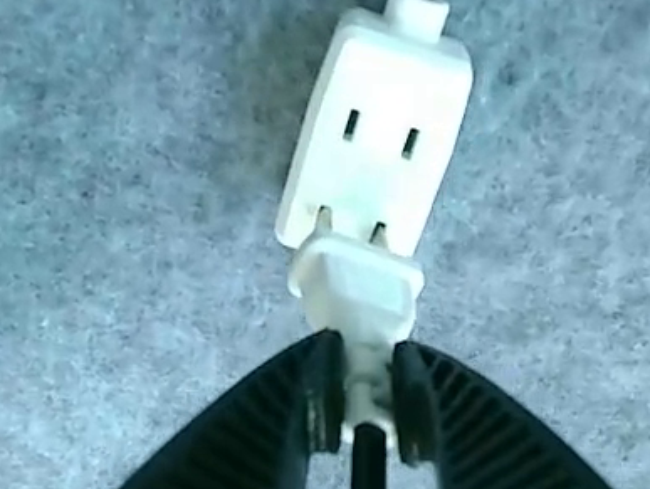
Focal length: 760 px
<question>Work out how far the grey carpet located at [71, 56] is from the two-prong plug located at [356, 289].</question>
<answer>3 inches.</answer>
<question>Depth to the point at [375, 353], please.</question>
<answer>5 inches.</answer>
<question>Estimate the real-world distance between the point at [375, 353] and the point at [539, 111].</question>
<answer>3 inches.</answer>
<question>Between the outlet socket located at [375, 145] and the point at [548, 165], what's the distance?</question>
<answer>2 inches.</answer>
